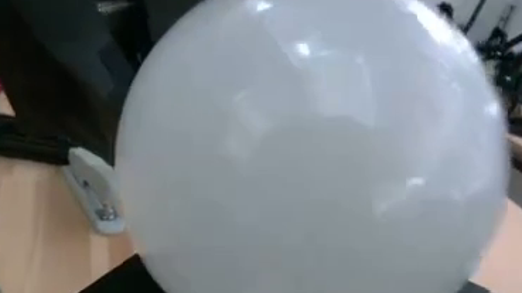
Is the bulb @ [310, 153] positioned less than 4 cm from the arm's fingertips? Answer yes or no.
no
